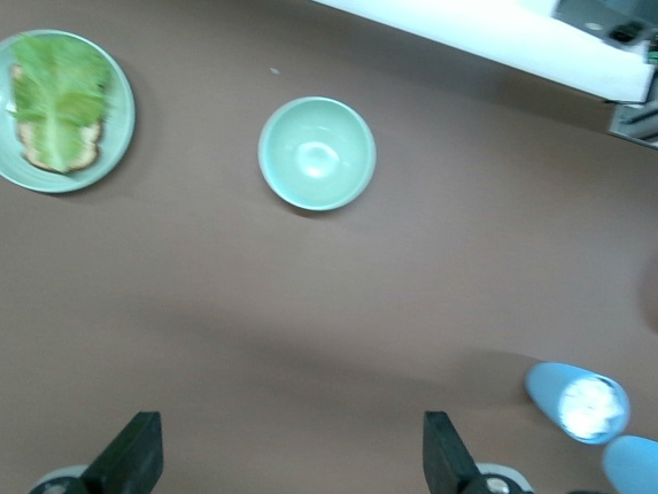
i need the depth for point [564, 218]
0.605 meters.

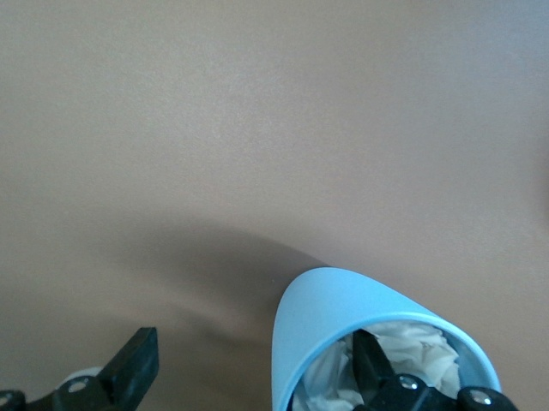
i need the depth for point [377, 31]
0.202 meters.

